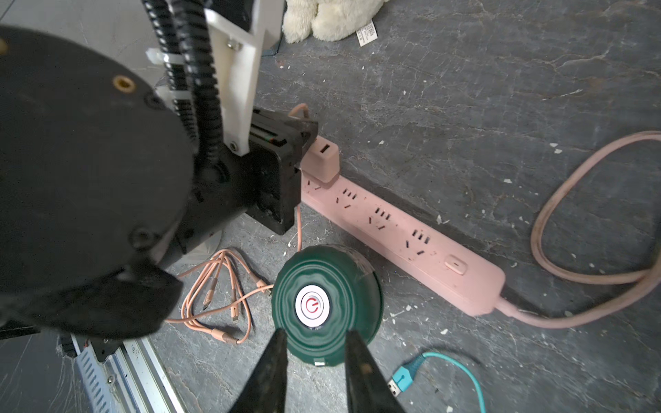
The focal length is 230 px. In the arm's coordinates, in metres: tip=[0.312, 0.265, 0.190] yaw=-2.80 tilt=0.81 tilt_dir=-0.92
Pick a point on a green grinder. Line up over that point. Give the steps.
Green grinder: pixel (343, 282)
Going straight down, the gripper lands at: (349, 317)
Offset right in the image ≈ -0.004 m
Offset up in the image ≈ 0.021 m
Image right, in the arm's axes = (cos(yaw), sin(yaw)) = (cos(-2.80), sin(-2.80)) = (-0.942, -0.335)
Image up, in the arm's axes = (-sin(yaw), cos(yaw)) = (0.335, -0.942)
Move = offset right × image right + offset up × image up = -0.004 × (-0.942, -0.335) + 0.021 × (0.335, -0.942) = (0.011, -0.018) m
Goal = tip + move = (0.312, 0.265) + (0.011, -0.018) = (0.323, 0.247) m
Length of the move = √(0.011² + (-0.018)²) = 0.021 m
Already lined up (within 0.02 m)? 0.021 ≥ 0.02, so no
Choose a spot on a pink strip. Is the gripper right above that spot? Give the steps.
Pink strip: pixel (411, 236)
Going straight down, the gripper lands at: (349, 317)
Offset right in the image ≈ 0.048 m
Offset up in the image ≈ 0.060 m
Image right, in the arm's axes = (cos(yaw), sin(yaw)) = (cos(-2.80), sin(-2.80)) = (-0.942, -0.335)
Image up, in the arm's axes = (-sin(yaw), cos(yaw)) = (0.335, -0.942)
Move = offset right × image right + offset up × image up = 0.048 × (-0.942, -0.335) + 0.060 × (0.335, -0.942) = (-0.025, -0.073) m
Goal = tip + move = (0.312, 0.265) + (-0.025, -0.073) = (0.287, 0.192) m
Length of the move = √((-0.025)² + (-0.073)²) = 0.077 m
Lined up (within 0.02 m)? 0.077 ≥ 0.02, so no
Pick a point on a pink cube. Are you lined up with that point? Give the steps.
Pink cube: pixel (323, 157)
Going straight down, the gripper lands at: (349, 317)
Offset right in the image ≈ -0.029 m
Offset up in the image ≈ 0.131 m
Image right, in the arm's axes = (cos(yaw), sin(yaw)) = (cos(-2.80), sin(-2.80)) = (-0.942, -0.335)
Image up, in the arm's axes = (-sin(yaw), cos(yaw)) = (0.335, -0.942)
Move = offset right × image right + offset up × image up = -0.029 × (-0.942, -0.335) + 0.131 × (0.335, -0.942) = (0.071, -0.114) m
Goal = tip + move = (0.312, 0.265) + (0.071, -0.114) = (0.383, 0.151) m
Length of the move = √(0.071² + (-0.114)²) = 0.134 m
Lined up (within 0.02 m)? 0.134 ≥ 0.02, so no
